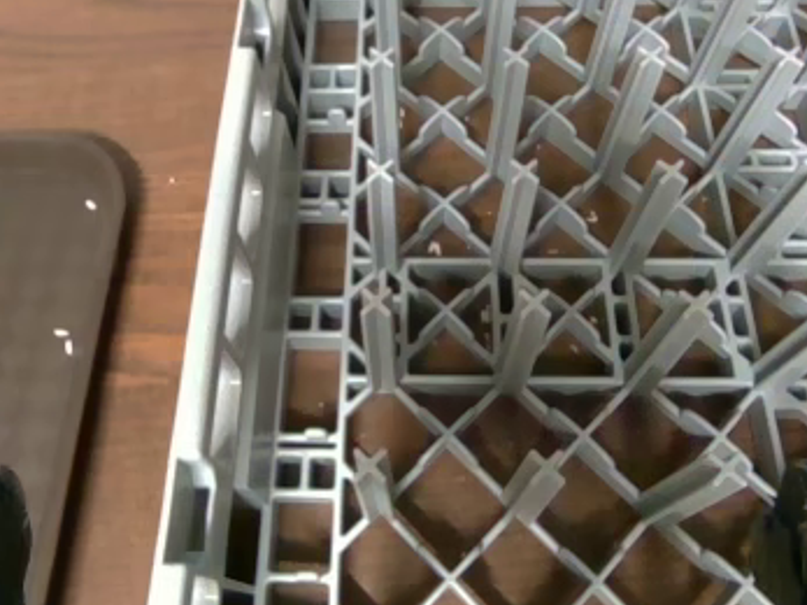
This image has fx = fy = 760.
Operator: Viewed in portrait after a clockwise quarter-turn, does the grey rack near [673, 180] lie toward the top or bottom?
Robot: bottom
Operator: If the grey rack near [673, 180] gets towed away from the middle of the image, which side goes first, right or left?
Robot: right
